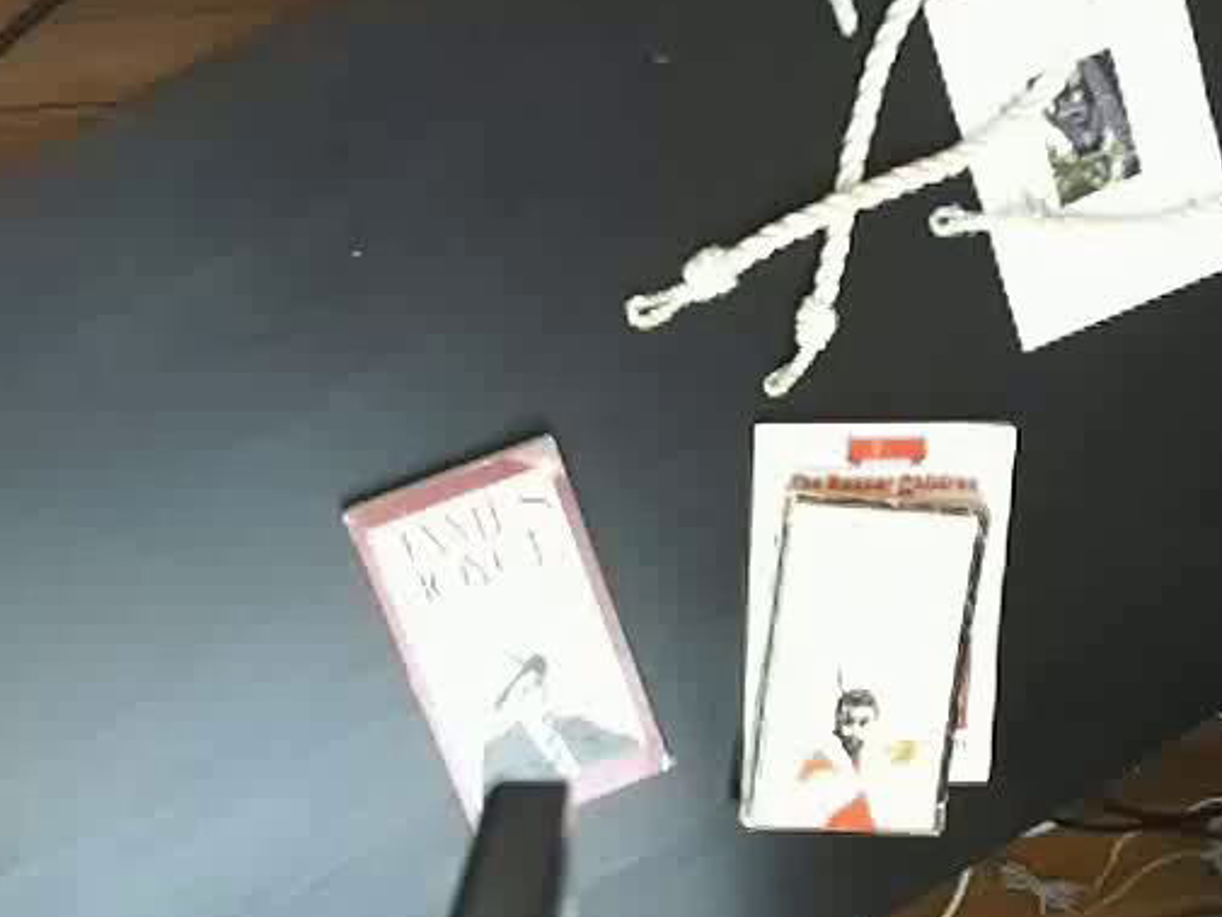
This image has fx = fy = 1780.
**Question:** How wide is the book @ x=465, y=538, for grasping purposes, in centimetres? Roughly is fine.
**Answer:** 11 centimetres

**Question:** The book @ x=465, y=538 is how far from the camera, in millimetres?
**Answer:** 863 millimetres

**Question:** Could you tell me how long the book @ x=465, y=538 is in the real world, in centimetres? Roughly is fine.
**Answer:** 17 centimetres

